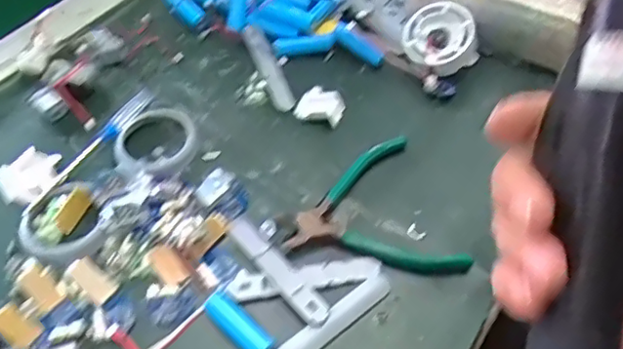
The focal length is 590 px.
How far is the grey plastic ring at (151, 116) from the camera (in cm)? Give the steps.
Opposite edges: (115, 141), (199, 141)
Physical span across the view ≈ 6.1 cm
Span in pixels = 199 - 115 = 84 px
Depth = focal length * physical span / span in pixels = 590 * 6.1 / 84 = 42.8 cm
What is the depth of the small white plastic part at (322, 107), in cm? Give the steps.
Opposite edges: (297, 103), (342, 115)
Physical span across the view ≈ 3.7 cm
Span in pixels = sqrt((342 - 297)^2 + (115 - 103)^2) = 47 px
Depth = focal length * physical span / span in pixels = 590 * 3.7 / 47 = 46.4 cm
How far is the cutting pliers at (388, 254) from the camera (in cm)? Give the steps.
Opposite edges: (281, 244), (472, 264)
Physical span across the view ≈ 13.2 cm
Span in pixels = sqrt((472 - 281)^2 + (264 - 244)^2) = 192 px
Depth = focal length * physical span / span in pixels = 590 * 13.2 / 192 = 40.6 cm
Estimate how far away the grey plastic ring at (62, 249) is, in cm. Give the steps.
Opposite edges: (22, 248), (98, 226)
Physical span across the view ≈ 5.2 cm
Span in pixels = sqrt((98 - 22)^2 + (248 - 226)^2) = 79 px
Depth = focal length * physical span / span in pixels = 590 * 5.2 / 79 = 38.8 cm
